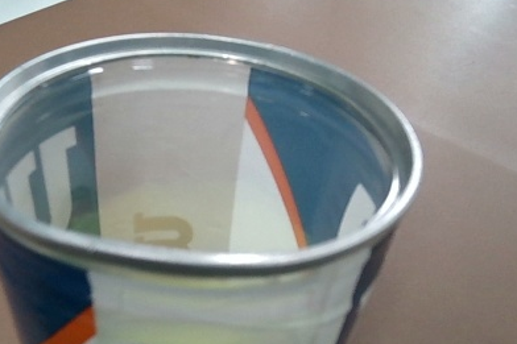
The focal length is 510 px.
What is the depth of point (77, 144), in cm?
13.9
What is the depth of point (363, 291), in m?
0.102
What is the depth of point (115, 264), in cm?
7.9
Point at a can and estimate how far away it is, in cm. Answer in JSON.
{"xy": [194, 280], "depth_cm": 7.9}
